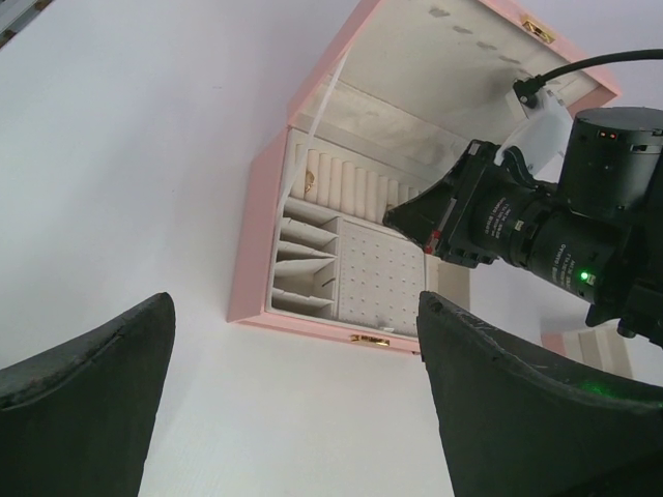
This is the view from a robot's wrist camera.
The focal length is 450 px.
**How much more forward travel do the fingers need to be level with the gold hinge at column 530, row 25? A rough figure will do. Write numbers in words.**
Twenty-four centimetres

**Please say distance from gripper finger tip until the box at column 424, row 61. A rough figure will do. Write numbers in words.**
Twenty-nine centimetres

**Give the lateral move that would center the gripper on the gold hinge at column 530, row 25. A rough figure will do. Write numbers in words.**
Seventeen centimetres to the right

